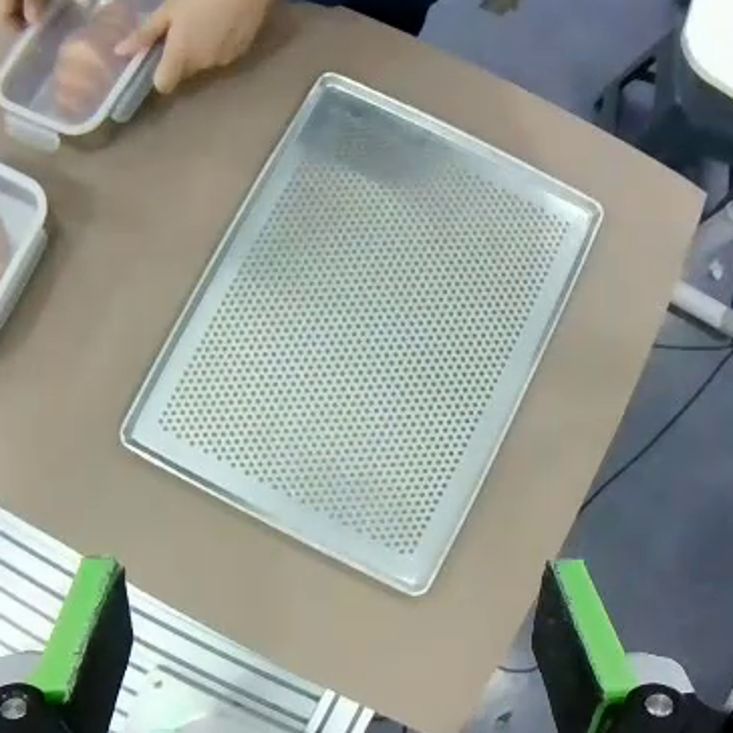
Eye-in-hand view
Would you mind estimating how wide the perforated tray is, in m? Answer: 0.307
